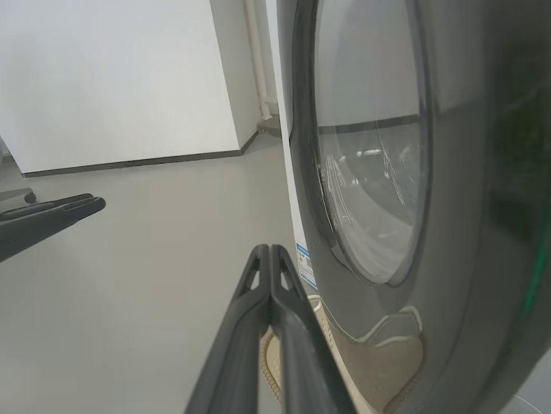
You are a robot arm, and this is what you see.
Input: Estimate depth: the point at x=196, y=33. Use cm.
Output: Maybe 131.7 centimeters.
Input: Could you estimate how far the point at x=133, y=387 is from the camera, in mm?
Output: Approximately 500 millimeters.
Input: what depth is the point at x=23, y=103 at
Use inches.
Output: That's 62.2 inches.
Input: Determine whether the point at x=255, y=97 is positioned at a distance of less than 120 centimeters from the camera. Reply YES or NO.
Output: NO.
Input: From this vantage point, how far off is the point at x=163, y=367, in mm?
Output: Roughly 531 millimeters.
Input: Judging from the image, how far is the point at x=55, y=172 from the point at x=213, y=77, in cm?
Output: Around 130.3 centimeters.
